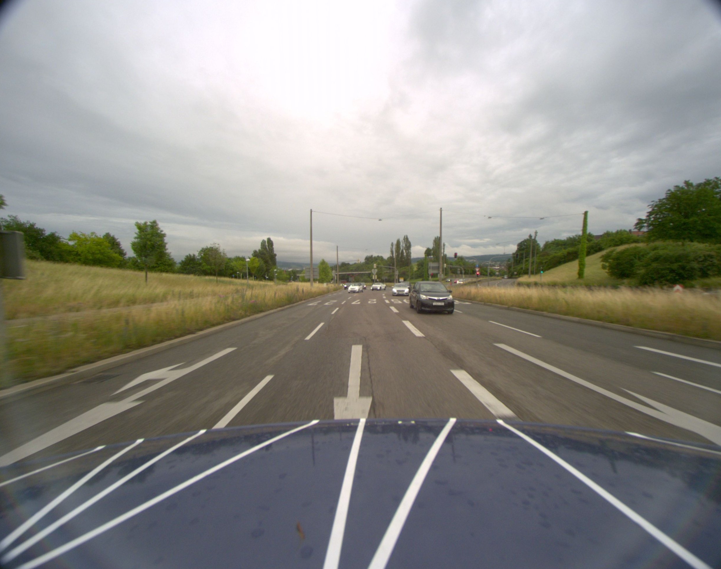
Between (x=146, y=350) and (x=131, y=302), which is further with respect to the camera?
(x=131, y=302)

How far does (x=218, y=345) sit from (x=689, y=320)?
13249 millimetres

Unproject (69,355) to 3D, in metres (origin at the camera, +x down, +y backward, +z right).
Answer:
(1.36, -5.15, -5.54)

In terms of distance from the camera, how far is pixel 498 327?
919 centimetres

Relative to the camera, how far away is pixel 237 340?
321 inches

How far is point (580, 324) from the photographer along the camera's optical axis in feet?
32.4

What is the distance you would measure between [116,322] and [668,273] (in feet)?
139

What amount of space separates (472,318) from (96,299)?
17929 millimetres

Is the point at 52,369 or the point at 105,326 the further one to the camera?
the point at 105,326

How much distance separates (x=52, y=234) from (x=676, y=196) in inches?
4004

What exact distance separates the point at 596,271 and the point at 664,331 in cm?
4251

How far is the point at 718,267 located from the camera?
2483cm

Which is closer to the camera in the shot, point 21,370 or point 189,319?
point 21,370

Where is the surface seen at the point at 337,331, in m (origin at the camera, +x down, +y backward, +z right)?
(1.61, -9.16, -0.79)

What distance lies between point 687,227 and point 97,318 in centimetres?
6718

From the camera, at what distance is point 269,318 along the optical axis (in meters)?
12.9

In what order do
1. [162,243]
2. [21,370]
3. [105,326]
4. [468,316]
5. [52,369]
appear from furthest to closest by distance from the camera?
[162,243] → [468,316] → [105,326] → [52,369] → [21,370]

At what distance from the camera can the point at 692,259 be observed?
2581cm

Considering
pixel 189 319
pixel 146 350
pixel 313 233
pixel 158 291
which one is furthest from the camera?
pixel 313 233

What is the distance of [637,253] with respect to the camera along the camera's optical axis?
1225 inches

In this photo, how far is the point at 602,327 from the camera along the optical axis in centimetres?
902

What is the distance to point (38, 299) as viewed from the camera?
12.3 meters

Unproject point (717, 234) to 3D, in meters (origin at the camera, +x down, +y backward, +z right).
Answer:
(-6.84, -36.16, 49.41)
